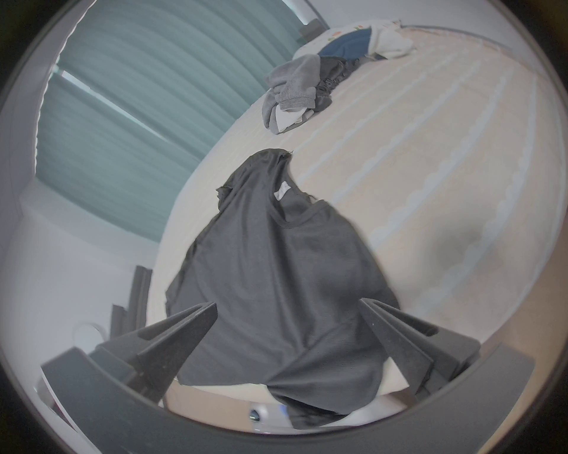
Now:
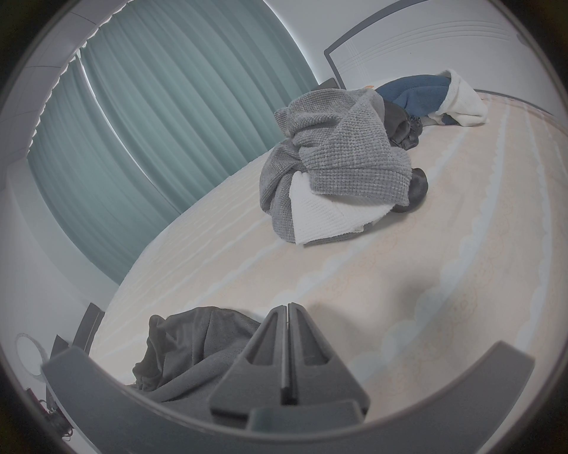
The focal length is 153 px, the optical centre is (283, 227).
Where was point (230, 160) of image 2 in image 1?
[233, 106]
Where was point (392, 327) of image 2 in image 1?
[303, 140]
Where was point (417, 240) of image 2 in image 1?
[319, 118]
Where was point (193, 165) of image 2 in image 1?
[202, 118]
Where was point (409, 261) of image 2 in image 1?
[314, 125]
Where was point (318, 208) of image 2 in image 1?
[284, 116]
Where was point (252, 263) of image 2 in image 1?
[263, 146]
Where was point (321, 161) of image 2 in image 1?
[280, 99]
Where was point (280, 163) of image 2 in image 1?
[270, 102]
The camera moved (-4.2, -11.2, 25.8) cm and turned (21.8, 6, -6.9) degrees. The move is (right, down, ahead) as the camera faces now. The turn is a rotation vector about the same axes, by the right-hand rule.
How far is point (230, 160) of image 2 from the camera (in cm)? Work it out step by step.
Same point in image 1: (233, 106)
Lens distortion: too large to triangulate
Estimated depth ~ 118.3 cm
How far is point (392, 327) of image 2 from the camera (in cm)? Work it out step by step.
Same point in image 1: (303, 140)
Lens distortion: too large to triangulate
Estimated depth ~ 6.9 cm
